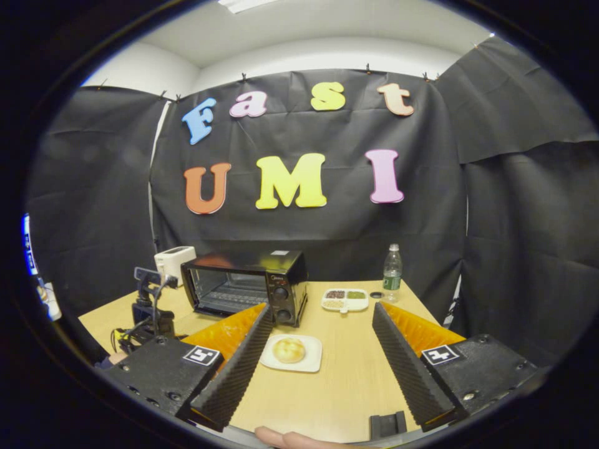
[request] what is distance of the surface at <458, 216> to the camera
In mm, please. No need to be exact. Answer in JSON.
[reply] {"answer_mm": 774}
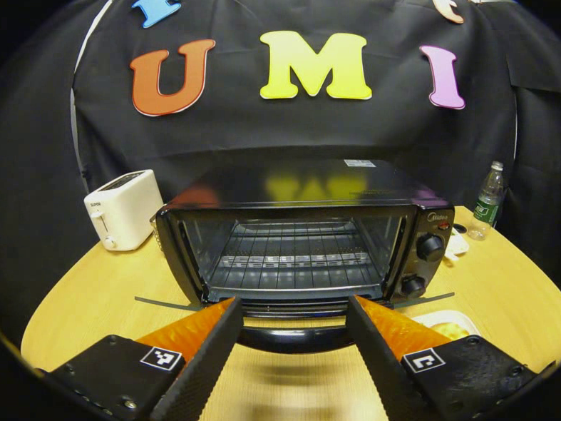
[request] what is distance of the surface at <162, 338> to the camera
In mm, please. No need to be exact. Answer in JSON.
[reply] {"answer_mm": 85}
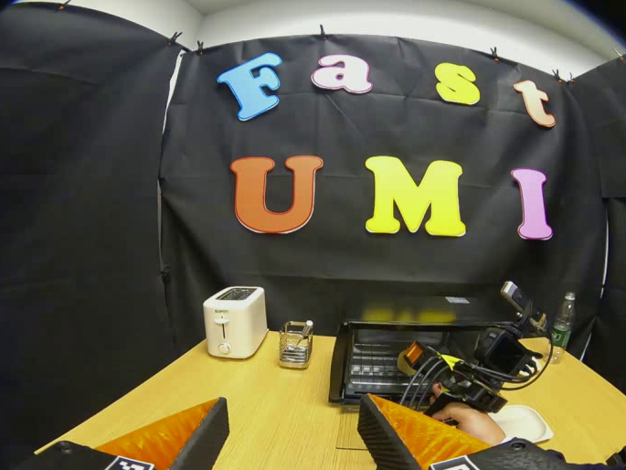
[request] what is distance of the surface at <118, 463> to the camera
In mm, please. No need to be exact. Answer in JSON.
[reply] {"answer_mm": 47}
